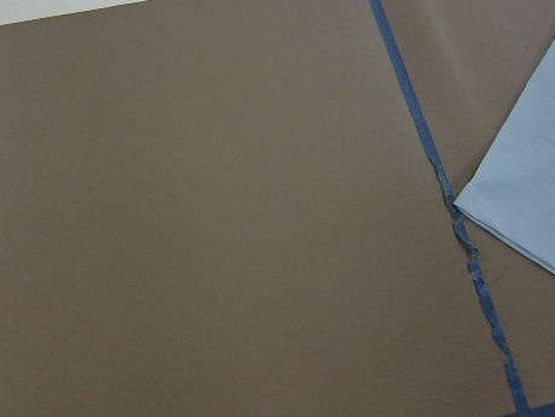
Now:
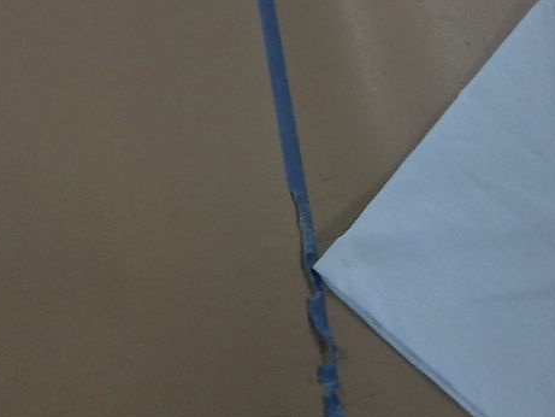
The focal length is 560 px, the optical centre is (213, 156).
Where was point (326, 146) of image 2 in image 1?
[447, 126]
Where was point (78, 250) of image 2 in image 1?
[304, 208]
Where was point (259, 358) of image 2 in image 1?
[430, 262]
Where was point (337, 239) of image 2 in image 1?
[465, 185]
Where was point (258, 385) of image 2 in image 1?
[432, 277]
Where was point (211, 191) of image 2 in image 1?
[379, 162]
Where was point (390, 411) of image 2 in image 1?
[515, 284]
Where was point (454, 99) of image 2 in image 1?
[524, 87]
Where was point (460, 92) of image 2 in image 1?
[527, 81]
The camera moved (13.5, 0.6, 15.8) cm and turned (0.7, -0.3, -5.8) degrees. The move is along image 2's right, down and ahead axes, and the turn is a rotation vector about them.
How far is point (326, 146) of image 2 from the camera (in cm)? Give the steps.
Match in image 1: (447, 126)
Lens distortion: small
With the camera's turn undone = (447, 126) rotated by (-0.7, 0.3, 5.8) degrees = (452, 157)
Shift in x = 452 - 326 = 126 px
Pixels from centre = 452 - 213 = 239 px
Depth = (focal length × move right - pixels from centre × move ahead) / shift = (560 × 13.5 - 239 × 15.8) / 126 = (7560 - 3776.2) / 126 = 3783.8 / 126 = 30.0 cm
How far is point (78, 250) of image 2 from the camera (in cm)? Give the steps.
Match in image 1: (304, 208)
Lens distortion: small
With the camera's turn undone = (304, 208) rotated by (-0.7, 0.3, 5.8) degrees = (301, 224)
Shift in x = 301 - 78 = 223 px
Pixels from centre = 301 - 213 = 88 px
Depth = (focal length × move right - pixels from centre × move ahead) / shift = (560 × 13.5 - 88 × 15.8) / 223 = (7560 - 1390.4) / 223 = 6169.6 / 223 = 27.7 cm
